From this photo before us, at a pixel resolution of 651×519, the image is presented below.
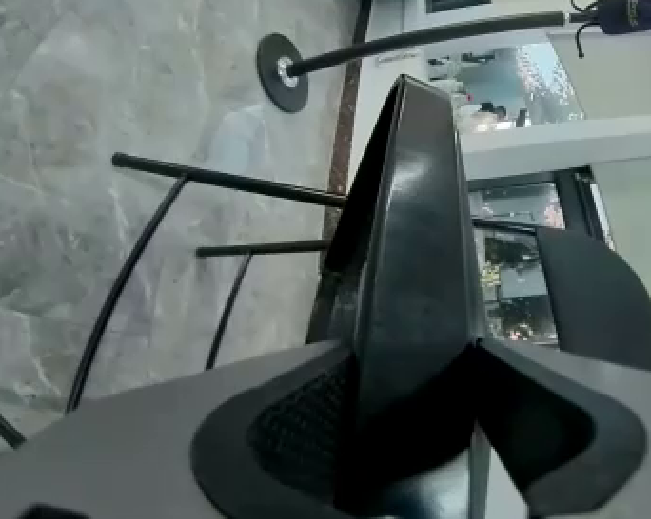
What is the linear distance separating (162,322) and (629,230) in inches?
59.88

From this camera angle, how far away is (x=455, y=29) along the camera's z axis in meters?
0.616

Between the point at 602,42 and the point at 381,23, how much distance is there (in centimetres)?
135.8

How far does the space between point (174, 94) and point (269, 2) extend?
597mm

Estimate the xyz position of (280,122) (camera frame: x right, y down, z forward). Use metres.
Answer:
(-0.179, -0.473, 0.975)

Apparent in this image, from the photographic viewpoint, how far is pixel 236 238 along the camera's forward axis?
32.56 inches

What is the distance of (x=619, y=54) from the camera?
28.19 inches

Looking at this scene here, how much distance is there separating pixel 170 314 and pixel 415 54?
1521 mm

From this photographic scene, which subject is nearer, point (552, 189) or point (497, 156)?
point (497, 156)

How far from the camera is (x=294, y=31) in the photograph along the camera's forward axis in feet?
3.227

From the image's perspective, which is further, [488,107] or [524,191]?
[488,107]

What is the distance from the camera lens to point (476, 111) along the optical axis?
1311 mm

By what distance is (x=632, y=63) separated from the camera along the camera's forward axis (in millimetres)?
675

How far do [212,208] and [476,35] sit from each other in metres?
0.907

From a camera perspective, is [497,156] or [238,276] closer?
[238,276]

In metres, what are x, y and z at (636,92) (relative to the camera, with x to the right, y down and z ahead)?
(1.421, -0.751, 0.670)

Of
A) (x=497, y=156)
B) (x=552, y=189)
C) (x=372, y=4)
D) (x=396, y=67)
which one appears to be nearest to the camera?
(x=497, y=156)

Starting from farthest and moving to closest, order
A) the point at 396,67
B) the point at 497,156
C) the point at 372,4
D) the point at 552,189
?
the point at 372,4 > the point at 396,67 > the point at 552,189 > the point at 497,156

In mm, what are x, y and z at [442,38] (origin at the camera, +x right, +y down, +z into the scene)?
(317, -669, 656)

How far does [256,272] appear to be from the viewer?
2.913ft

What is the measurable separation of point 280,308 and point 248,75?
0.747 m

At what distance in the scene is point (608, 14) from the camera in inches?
13.88

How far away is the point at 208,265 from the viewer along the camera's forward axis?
2.436 ft
